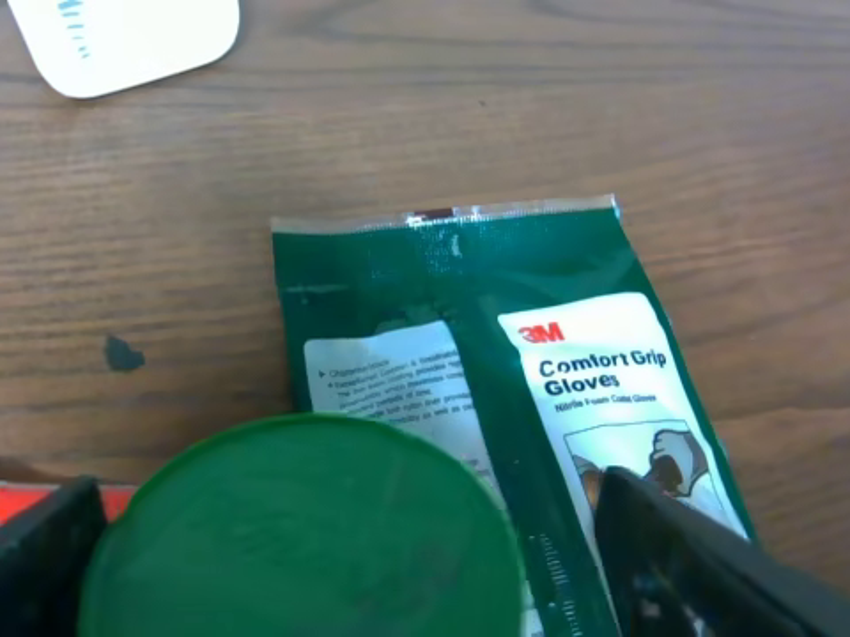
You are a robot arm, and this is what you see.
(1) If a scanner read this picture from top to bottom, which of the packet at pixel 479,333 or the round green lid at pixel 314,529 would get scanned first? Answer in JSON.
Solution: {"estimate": "the packet"}
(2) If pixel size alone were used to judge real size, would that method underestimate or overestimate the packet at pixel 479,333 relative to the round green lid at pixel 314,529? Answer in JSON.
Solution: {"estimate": "underestimate"}
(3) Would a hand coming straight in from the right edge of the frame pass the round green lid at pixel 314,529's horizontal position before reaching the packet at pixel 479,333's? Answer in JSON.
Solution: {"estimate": "no"}
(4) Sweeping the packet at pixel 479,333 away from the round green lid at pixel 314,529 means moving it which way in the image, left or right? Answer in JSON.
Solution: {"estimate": "right"}
